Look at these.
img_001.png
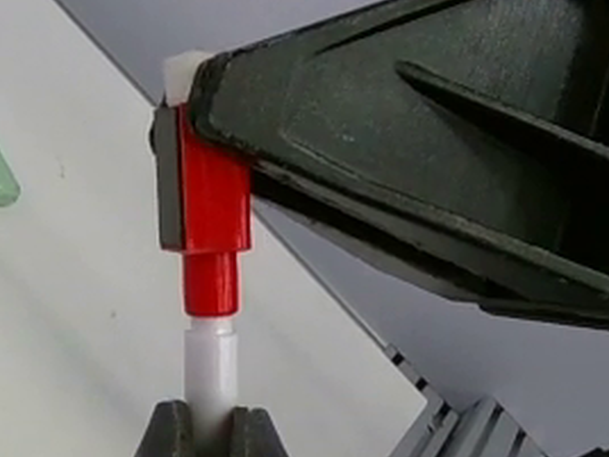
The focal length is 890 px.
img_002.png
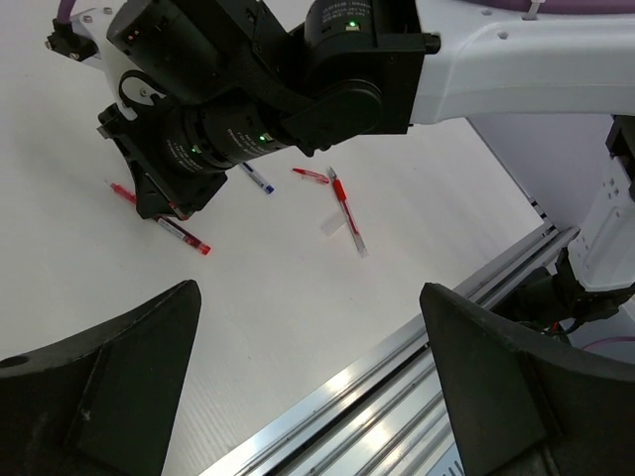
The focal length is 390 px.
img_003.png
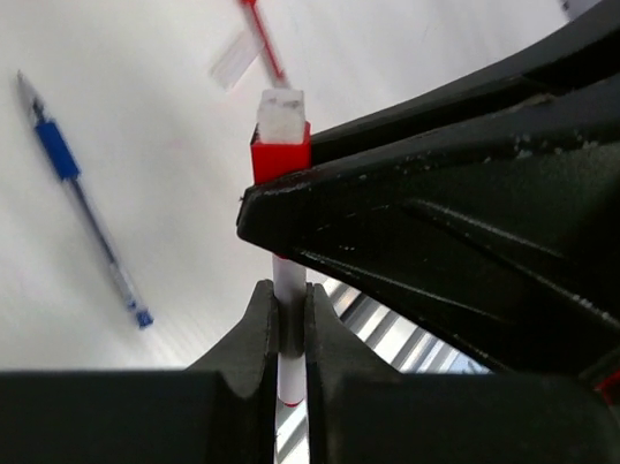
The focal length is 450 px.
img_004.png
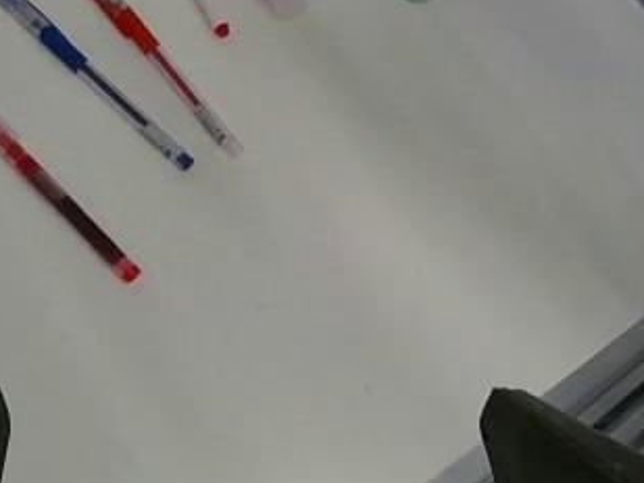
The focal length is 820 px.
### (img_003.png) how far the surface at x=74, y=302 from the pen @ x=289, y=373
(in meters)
0.141 metres

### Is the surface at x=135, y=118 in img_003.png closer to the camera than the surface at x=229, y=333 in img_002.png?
Yep

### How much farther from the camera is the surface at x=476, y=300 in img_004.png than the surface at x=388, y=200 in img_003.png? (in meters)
0.421 metres

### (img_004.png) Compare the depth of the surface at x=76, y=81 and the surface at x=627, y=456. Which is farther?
The surface at x=76, y=81

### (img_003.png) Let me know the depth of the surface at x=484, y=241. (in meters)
0.089 metres

